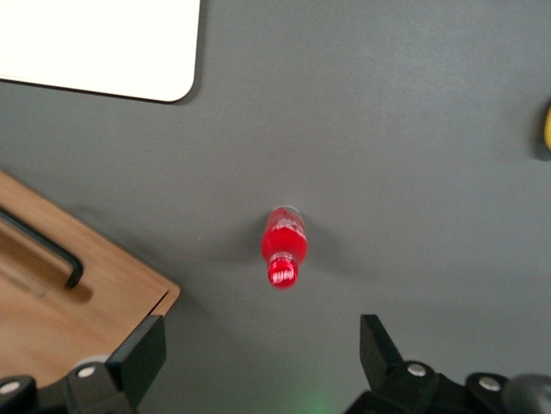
| sensor-to-spot at (385, 41) distance | 0.419 m |
| the spot at (354, 33) camera distance | 0.417 m |
| camera depth of the spot at (85, 30) | 0.414 m |
| spatial distance the spot at (385, 41) to the spot at (174, 313) | 0.475 m |
| depth reading for the spot at (520, 101) | 0.433 m |
| camera range to the spot at (174, 313) | 0.492 m |
